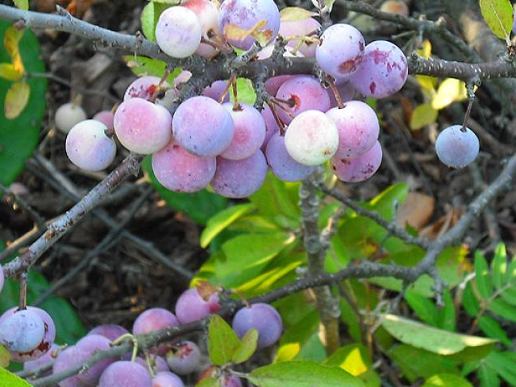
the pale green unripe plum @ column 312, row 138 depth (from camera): 40.8 cm
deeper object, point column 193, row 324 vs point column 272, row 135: point column 193, row 324
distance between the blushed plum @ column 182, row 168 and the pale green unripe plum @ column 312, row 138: 4.7 cm
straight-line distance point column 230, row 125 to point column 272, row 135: 3.9 cm
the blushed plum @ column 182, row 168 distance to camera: 42.5 cm
